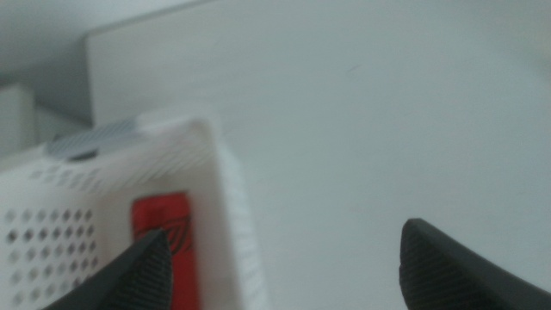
Input: The basket located at <67, 196>: still ahead of the fingertips after they advance 9.4 centimetres in the direction they face? Yes or no?
Output: yes
Input: Do you need to move left to be aligned with the basket located at <67, 196>? Yes or no?
Output: yes
